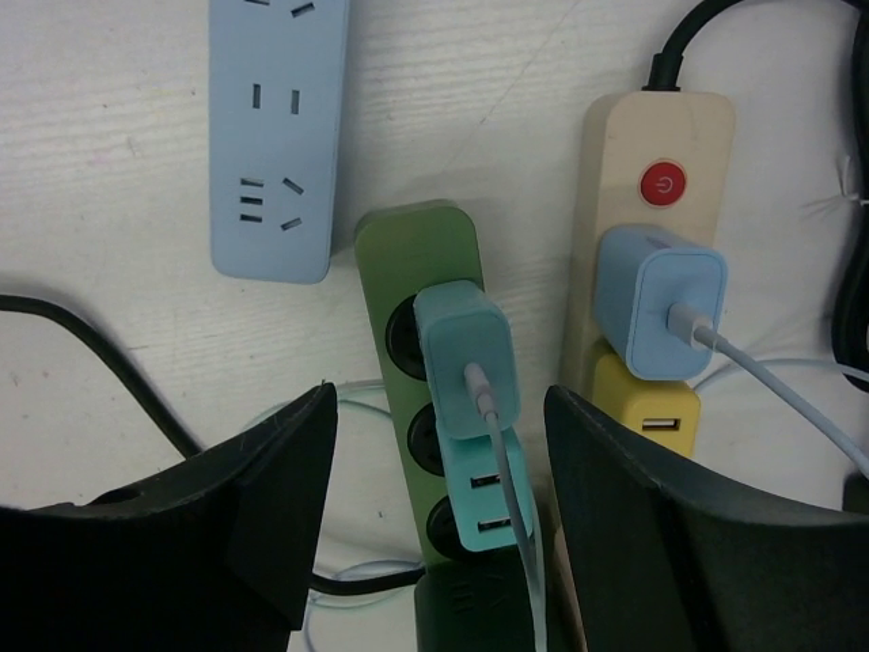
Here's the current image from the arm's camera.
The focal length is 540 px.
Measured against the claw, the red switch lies right.
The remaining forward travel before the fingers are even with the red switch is 8.2 cm.
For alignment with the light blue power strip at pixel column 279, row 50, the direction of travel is left.
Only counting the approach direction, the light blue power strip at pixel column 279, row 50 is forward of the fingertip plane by 10.2 cm.
